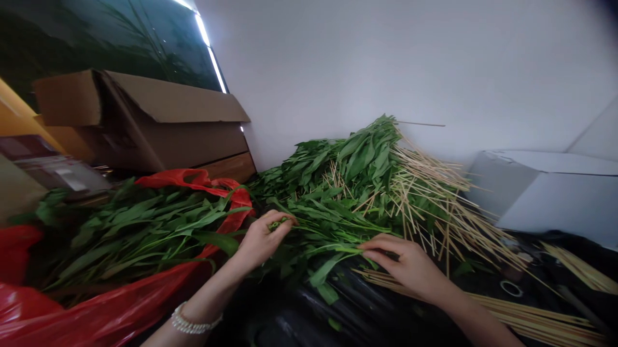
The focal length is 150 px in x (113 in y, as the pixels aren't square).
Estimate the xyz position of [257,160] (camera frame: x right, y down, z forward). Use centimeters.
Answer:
(-30.6, -10.6, 81.5)

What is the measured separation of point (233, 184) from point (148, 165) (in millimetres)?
285

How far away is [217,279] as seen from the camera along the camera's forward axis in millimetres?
199

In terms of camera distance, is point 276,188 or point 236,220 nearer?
point 236,220

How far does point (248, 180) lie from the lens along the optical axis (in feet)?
2.542

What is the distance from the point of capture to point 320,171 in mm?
597

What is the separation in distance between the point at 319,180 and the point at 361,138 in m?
0.267

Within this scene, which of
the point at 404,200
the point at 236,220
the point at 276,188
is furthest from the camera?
the point at 276,188

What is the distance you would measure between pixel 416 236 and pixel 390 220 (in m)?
0.077

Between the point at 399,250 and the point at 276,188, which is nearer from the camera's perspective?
the point at 399,250

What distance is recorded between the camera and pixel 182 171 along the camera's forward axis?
12.90 inches

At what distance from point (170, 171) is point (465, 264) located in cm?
66.3

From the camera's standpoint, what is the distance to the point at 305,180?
0.581 metres

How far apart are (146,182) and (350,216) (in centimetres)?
50.3

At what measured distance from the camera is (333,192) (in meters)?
0.517

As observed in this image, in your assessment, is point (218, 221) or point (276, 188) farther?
point (276, 188)

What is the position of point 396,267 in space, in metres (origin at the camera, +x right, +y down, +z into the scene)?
(0.117, 0.174, 0.214)

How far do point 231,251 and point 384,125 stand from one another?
21.18 inches

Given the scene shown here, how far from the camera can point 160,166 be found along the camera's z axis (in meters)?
0.431

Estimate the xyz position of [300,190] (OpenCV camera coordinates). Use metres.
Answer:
(-0.056, 0.080, 0.600)

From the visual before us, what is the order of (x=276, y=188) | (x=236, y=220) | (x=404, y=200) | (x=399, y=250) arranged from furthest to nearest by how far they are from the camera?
(x=276, y=188), (x=404, y=200), (x=236, y=220), (x=399, y=250)

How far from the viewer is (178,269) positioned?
0.217 m

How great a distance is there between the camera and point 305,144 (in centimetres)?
62.2
